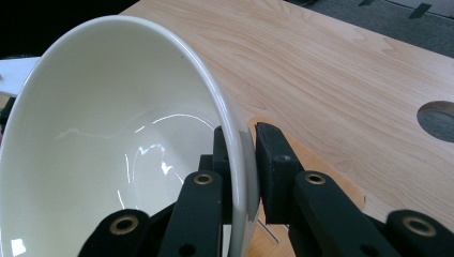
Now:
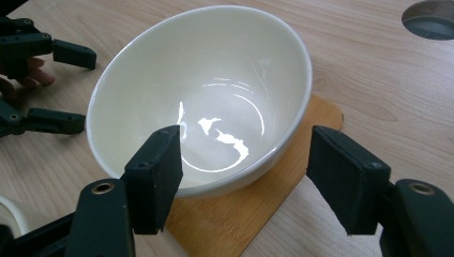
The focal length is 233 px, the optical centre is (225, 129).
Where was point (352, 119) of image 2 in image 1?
[370, 202]
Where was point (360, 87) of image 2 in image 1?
[378, 174]
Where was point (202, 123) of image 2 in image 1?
moved
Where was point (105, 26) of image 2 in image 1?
hidden
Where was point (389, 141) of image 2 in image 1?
hidden
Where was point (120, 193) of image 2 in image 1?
on the gripper
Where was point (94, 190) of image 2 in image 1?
on the gripper
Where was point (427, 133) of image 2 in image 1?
hidden
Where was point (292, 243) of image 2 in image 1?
out of view
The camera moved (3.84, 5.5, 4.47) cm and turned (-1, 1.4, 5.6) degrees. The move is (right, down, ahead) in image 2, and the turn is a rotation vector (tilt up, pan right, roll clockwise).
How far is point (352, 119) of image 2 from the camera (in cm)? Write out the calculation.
Match in image 1: (370, 202)
Lens distortion: small
Without the rotation = (370, 202) rotated by (1, -1.4, -5.6) degrees = (368, 183)
Disparity in y = 183 - 119 = 64 px
Pixels from centre = 183 - 129 = 54 px
Depth = (focal length * move down - pixels from centre * move ahead) / disparity = (233 * 5.5 - 54 * 4.47) / 64 = (1281.5 - 241.38) / 64 = 1040.12 / 64 = 16.3 cm
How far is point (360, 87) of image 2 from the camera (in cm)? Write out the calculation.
Match in image 1: (378, 174)
Lens distortion: small
Without the rotation = (378, 174) rotated by (1, -1.4, -5.6) degrees = (373, 155)
Disparity in y = 155 - 87 = 68 px
Pixels from centre = 155 - 129 = 26 px
Depth = (focal length * move down - pixels from centre * move ahead) / disparity = (233 * 5.5 - 26 * 4.47) / 68 = (1281.5 - 116.22) / 68 = 1165.28 / 68 = 17.1 cm
